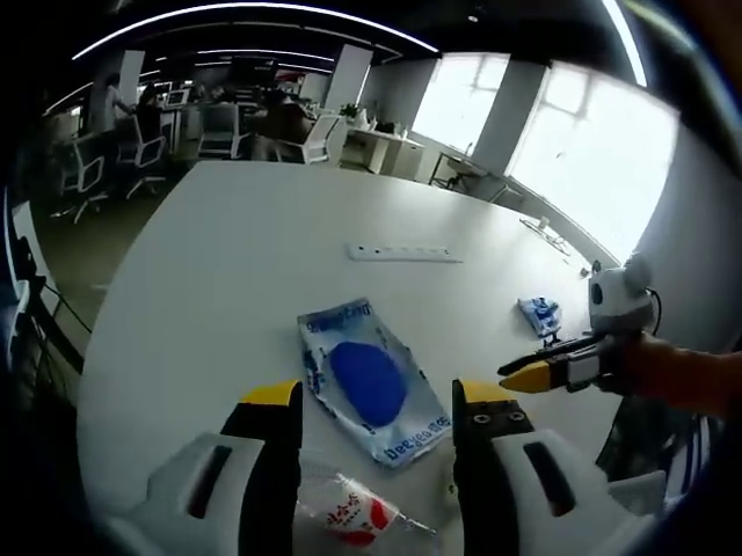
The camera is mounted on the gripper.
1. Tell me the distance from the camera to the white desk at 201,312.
approx. 25.9 cm
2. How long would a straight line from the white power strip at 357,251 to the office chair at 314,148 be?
approx. 213.9 cm
